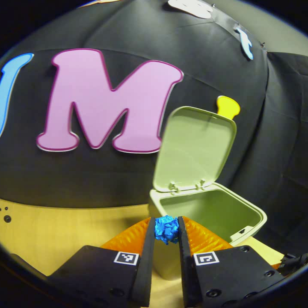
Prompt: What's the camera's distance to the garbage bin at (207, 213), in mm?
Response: about 340 mm

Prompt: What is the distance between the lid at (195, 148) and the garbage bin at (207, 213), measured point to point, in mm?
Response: about 233 mm

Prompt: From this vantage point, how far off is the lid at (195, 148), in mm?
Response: about 271 mm

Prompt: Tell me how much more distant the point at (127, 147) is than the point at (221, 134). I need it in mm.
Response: about 94 mm

